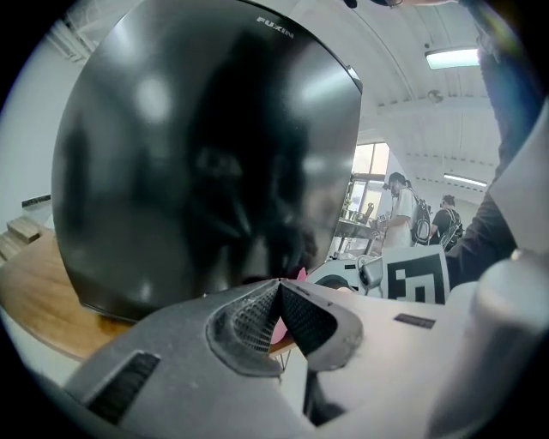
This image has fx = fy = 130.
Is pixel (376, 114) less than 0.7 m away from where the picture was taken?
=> No.
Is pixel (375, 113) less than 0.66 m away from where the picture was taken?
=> No.
